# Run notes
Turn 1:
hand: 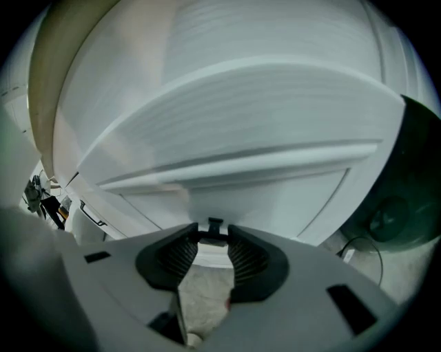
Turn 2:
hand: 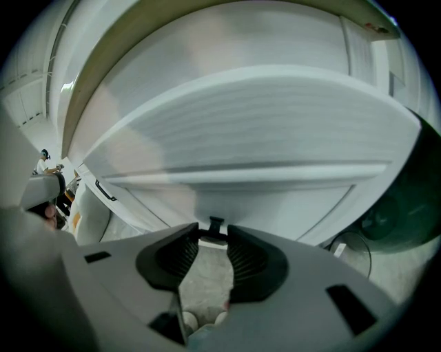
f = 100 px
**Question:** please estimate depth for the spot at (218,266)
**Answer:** 48.5 cm from the camera.

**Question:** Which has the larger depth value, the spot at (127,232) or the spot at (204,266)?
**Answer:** The farther one is the spot at (127,232).

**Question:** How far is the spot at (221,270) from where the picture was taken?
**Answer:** Roughly 46.7 cm from the viewpoint.

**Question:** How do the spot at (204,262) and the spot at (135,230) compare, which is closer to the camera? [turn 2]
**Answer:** I'd say the spot at (204,262).

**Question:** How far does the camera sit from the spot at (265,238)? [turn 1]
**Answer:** The depth is 7.4 cm.

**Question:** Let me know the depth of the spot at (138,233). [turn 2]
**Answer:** Roughly 69.7 cm.

